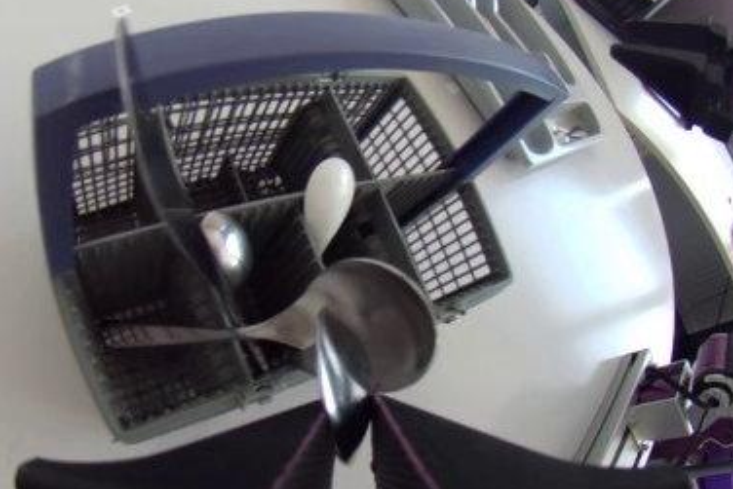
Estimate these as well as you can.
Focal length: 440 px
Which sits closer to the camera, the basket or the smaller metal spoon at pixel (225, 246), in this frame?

smaller metal spoon

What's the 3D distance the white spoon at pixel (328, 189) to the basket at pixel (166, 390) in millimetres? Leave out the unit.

152

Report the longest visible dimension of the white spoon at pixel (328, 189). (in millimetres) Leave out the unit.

37

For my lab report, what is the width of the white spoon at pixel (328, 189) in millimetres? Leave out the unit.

21

